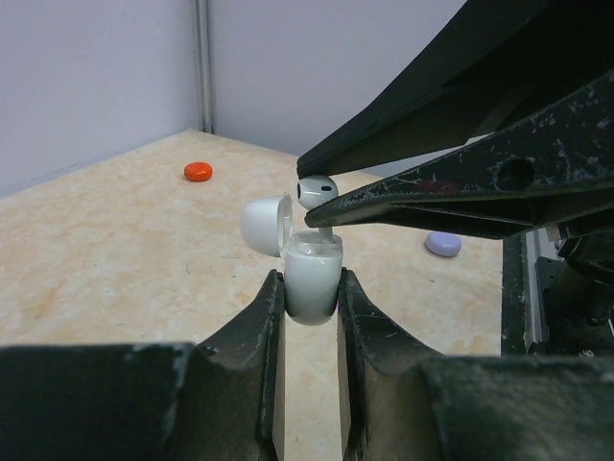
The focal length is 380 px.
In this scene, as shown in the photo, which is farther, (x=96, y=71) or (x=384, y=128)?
(x=96, y=71)

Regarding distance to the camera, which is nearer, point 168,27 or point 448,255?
point 448,255

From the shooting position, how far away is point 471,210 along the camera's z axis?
0.394 feet

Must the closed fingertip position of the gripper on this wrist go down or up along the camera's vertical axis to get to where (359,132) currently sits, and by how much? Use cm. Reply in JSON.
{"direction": "up", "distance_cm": 5.1}

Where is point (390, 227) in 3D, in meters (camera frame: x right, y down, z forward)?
(0.123, -0.006, 0.585)

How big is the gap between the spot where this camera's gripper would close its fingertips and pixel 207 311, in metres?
0.283

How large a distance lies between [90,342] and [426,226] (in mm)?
346

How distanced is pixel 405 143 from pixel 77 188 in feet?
2.033

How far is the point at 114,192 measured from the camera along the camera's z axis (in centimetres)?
59.7

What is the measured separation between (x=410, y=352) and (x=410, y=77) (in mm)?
78

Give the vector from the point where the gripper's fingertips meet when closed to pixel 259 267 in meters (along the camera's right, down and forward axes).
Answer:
(-0.067, 0.026, 0.321)

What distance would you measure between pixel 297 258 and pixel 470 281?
0.421 m

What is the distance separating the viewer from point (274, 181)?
0.684 metres

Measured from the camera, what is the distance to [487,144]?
8.9 centimetres

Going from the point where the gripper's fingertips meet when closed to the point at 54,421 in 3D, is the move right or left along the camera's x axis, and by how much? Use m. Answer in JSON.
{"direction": "left", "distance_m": 0.022}

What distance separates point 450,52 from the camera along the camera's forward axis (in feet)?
0.320

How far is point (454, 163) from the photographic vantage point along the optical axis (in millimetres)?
96

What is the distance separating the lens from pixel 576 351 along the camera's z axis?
3.4 centimetres

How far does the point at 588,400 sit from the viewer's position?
31 mm

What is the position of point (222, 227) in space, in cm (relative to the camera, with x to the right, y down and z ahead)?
(-12.9, -0.6, 54.1)

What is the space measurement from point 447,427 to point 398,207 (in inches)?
3.99

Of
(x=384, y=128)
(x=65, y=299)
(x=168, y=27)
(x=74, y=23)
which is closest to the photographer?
(x=384, y=128)

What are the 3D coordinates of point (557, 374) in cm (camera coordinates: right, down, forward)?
(2.1, 1.2, 3.2)

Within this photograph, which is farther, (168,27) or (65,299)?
(168,27)

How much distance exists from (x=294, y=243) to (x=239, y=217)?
1.465 ft

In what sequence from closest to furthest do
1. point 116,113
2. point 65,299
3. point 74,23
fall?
point 65,299 < point 74,23 < point 116,113

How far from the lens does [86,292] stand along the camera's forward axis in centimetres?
40.7
